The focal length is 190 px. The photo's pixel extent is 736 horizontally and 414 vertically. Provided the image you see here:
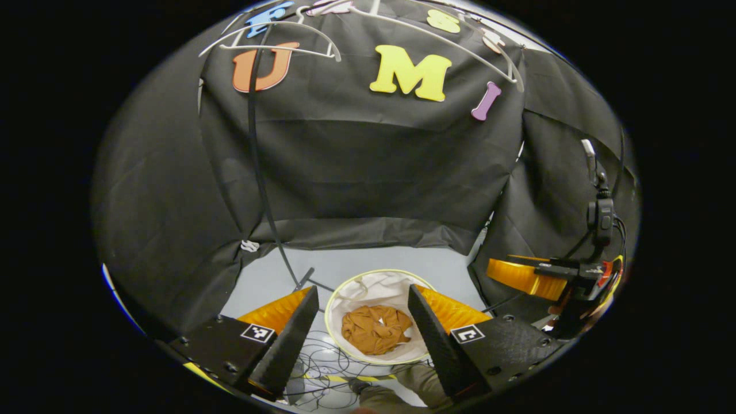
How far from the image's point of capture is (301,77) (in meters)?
0.50

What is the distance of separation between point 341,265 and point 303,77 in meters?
1.23

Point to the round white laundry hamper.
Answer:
[359, 287]

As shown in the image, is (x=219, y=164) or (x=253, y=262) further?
(x=253, y=262)

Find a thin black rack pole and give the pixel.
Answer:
(259, 172)

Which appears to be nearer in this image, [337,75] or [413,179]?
[337,75]

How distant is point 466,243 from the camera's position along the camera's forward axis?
1181 millimetres

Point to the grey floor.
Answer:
(345, 264)

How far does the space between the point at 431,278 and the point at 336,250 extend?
731 mm

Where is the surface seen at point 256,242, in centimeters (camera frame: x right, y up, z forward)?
(-79.5, -26.7, 112.2)

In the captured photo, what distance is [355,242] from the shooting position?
1.24 meters

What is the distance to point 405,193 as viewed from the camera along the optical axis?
954 mm

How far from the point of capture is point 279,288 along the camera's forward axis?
991 mm

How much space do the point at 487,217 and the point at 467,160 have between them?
1.578 feet

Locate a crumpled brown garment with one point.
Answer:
(375, 329)

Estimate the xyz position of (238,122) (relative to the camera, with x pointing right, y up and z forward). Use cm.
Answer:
(-56.8, 43.7, 57.4)

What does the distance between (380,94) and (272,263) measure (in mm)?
1307

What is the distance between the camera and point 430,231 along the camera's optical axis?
1215 mm

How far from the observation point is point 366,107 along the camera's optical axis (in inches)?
24.49

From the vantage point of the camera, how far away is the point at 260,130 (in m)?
0.61

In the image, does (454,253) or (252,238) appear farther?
(454,253)
